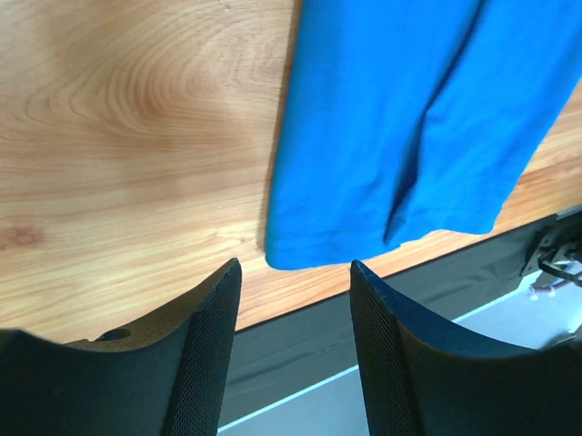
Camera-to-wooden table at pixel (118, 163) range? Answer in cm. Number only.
14.5

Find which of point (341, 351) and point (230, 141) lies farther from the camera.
point (341, 351)

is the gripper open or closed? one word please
open

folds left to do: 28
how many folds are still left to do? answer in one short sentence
there are 28 folds left to do.

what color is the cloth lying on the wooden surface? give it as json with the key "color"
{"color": "blue"}

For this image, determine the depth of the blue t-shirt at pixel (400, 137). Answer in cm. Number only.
20.0

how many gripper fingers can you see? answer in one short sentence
there are two gripper fingers in view.

